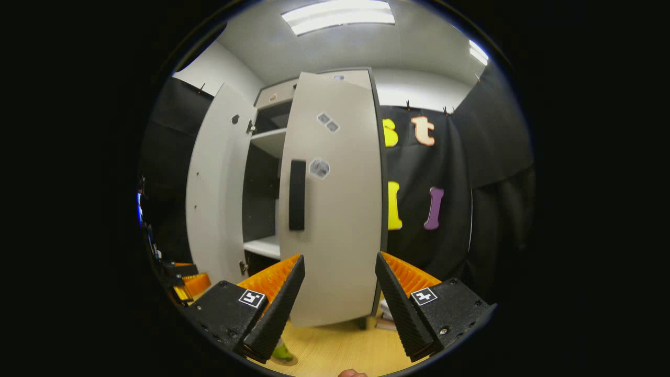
distance from camera to the spot at pixel column 232, row 179 in mm?
~478 millimetres
How far is it from the spot at pixel column 232, row 179 over to the spot at pixel column 271, row 252 in mm?
~327 millimetres
Figure out whether the spot at pixel column 433, row 175 or the spot at pixel column 344, row 86 is nearer the camera.
the spot at pixel column 344, row 86
Let me check the distance from the spot at pixel column 238, row 133 to the spot at pixel column 433, row 175. I need it in mm.
~1047 millimetres
